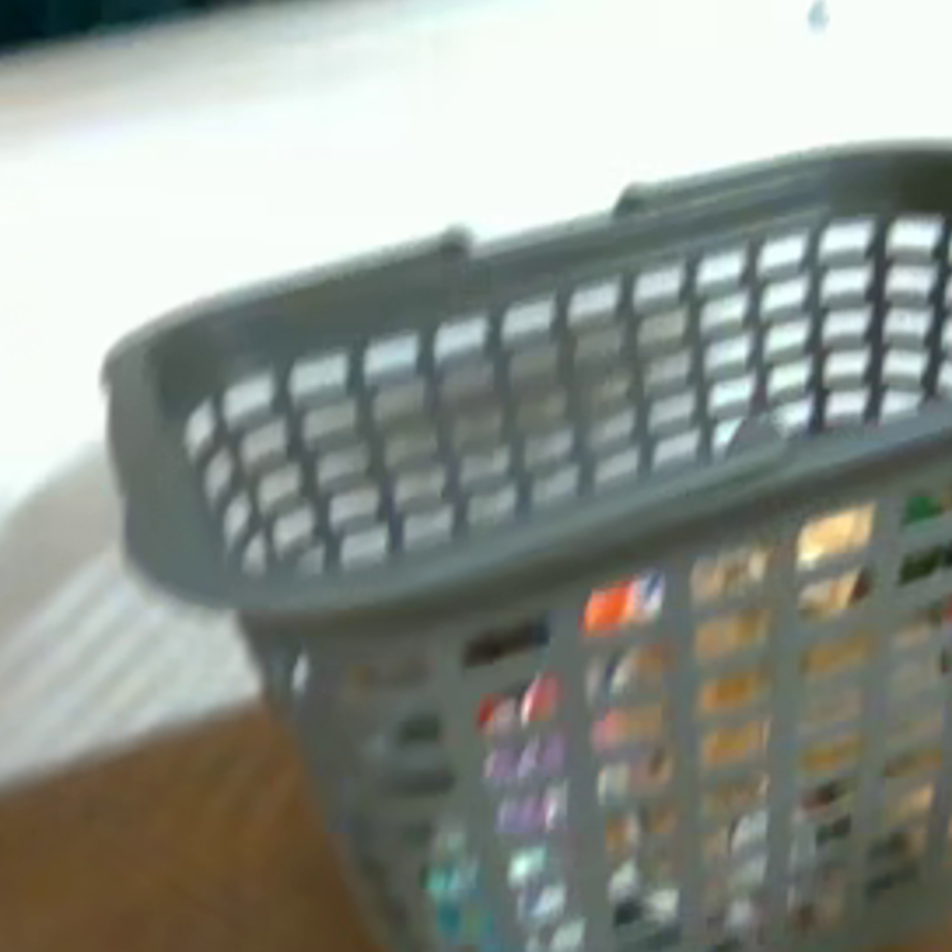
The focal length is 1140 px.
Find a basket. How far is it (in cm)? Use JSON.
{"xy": [698, 502], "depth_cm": 30.2}
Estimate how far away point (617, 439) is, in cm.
61.8
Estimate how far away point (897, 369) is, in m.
0.634
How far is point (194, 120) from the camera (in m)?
0.587
